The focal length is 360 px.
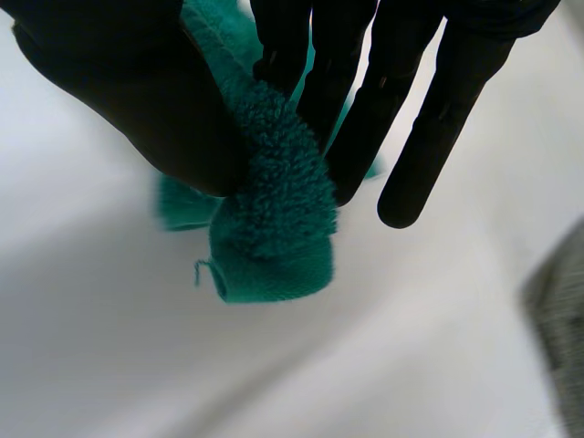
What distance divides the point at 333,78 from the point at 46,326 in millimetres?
156

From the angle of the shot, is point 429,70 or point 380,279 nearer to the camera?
point 380,279

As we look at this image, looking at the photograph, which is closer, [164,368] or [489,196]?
[164,368]

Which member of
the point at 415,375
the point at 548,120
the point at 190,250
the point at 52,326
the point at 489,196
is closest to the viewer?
the point at 52,326

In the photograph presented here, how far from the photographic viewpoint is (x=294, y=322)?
7.89 inches

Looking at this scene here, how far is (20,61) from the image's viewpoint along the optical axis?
0.588 ft

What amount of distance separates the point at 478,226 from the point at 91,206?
0.275 meters

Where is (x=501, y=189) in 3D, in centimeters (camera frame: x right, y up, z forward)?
(18.8, 2.4, 31.6)

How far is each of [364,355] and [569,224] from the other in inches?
10.92

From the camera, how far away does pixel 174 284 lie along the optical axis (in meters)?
0.180

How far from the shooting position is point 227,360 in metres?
0.180

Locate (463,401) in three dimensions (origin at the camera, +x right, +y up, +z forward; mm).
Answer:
(114, -122, 233)

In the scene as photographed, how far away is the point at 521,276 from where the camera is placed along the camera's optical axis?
293 mm

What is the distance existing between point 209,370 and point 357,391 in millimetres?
87

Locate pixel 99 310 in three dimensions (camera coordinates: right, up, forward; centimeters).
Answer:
(-8.6, -4.3, 16.2)

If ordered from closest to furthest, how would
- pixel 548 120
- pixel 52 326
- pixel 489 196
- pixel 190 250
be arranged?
1. pixel 52 326
2. pixel 190 250
3. pixel 489 196
4. pixel 548 120

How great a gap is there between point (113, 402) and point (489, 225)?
0.289 m

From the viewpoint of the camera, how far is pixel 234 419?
174 mm

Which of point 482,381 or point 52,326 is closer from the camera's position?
point 52,326

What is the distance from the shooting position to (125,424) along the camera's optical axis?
0.155m

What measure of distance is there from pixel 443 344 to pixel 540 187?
21.0cm

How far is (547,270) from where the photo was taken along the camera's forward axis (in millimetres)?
308

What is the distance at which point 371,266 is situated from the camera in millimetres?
234
